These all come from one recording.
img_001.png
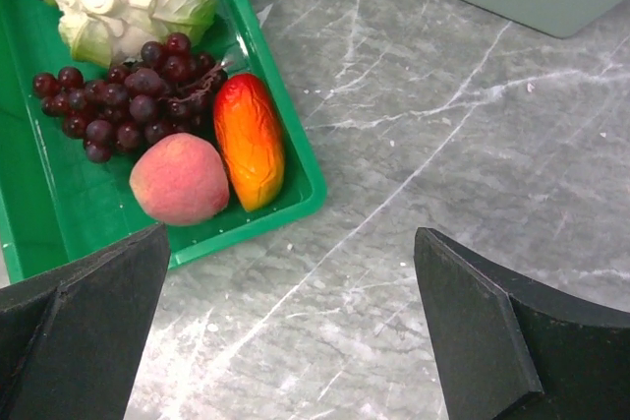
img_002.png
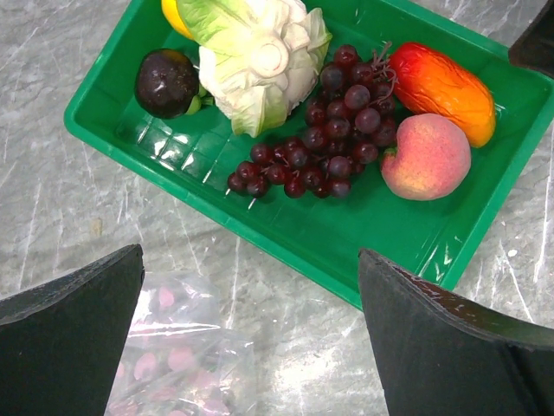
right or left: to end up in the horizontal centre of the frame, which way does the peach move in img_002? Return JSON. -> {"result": "left"}
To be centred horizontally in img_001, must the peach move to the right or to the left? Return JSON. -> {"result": "right"}
